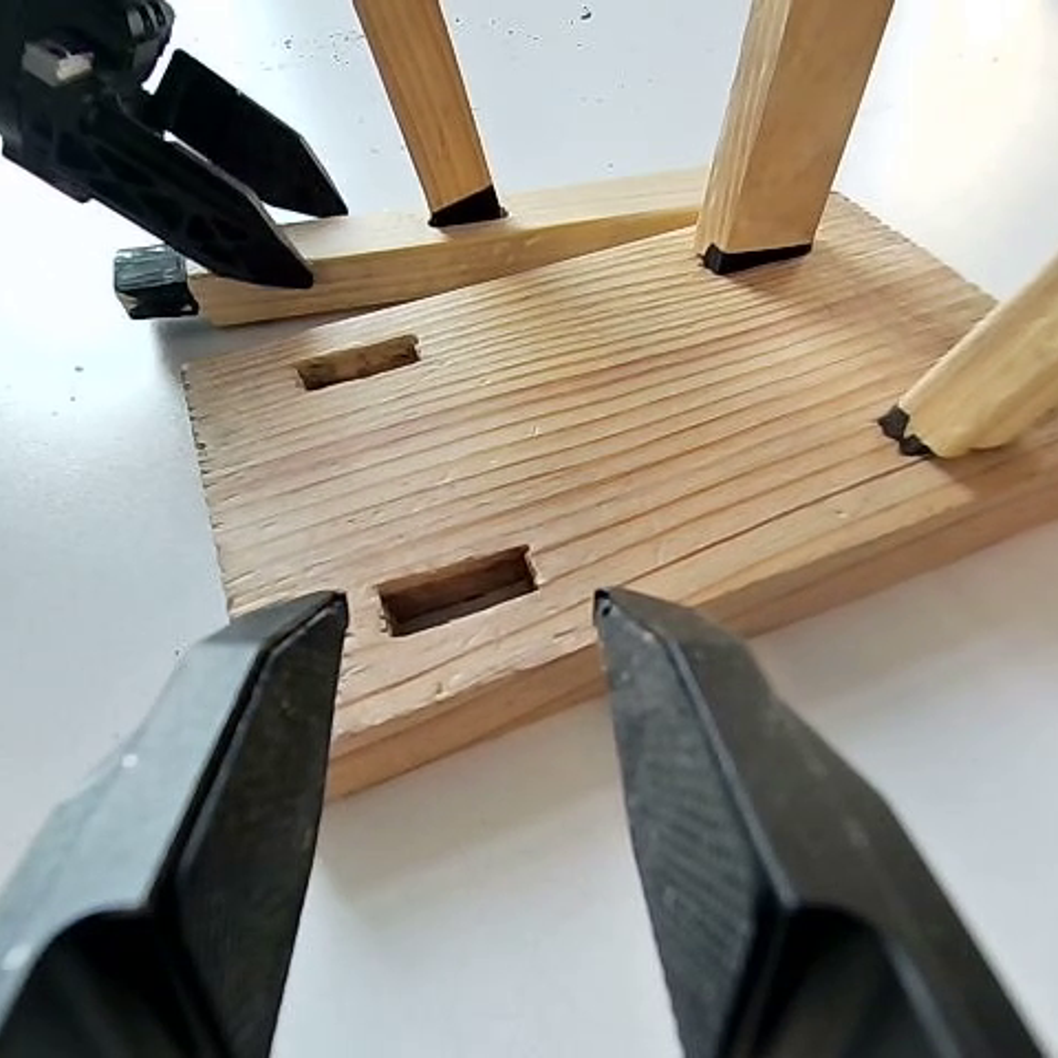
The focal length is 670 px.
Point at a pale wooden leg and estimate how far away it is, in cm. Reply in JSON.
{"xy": [807, 49], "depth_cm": 16.9}
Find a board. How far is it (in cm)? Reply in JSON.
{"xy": [474, 457], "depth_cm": 16.8}
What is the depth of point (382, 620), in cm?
14.2
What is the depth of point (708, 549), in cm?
14.8
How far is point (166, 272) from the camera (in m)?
0.232
